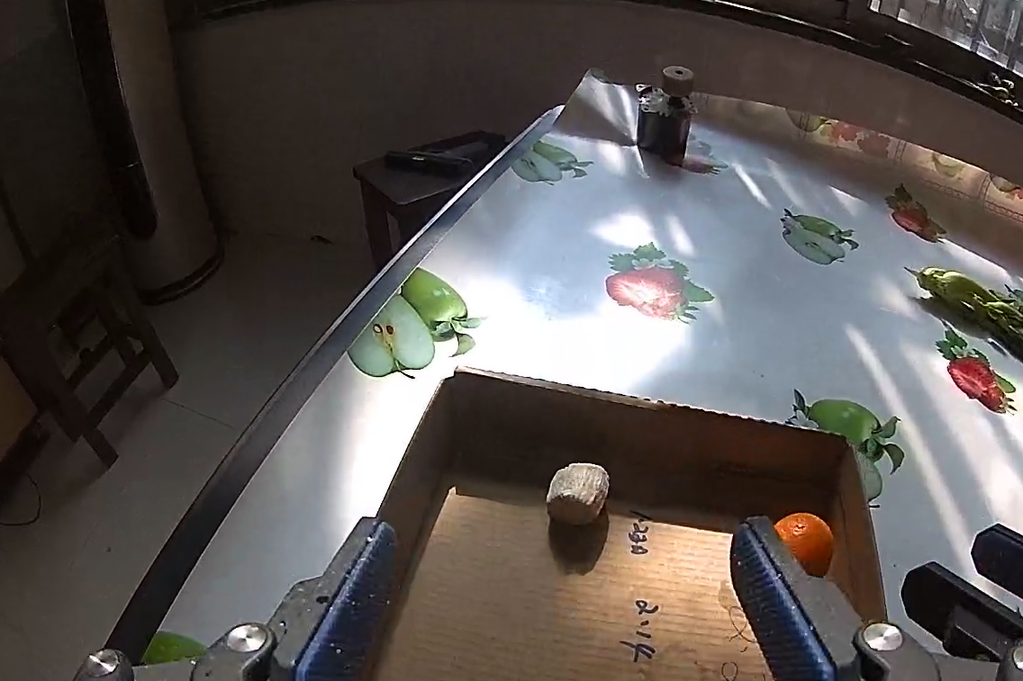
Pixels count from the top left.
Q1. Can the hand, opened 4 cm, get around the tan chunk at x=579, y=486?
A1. yes

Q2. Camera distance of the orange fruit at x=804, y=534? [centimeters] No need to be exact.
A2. 21 cm

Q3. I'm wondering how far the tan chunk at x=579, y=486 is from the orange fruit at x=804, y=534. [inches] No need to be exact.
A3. 4 in

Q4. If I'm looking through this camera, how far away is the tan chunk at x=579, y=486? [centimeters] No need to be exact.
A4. 24 cm

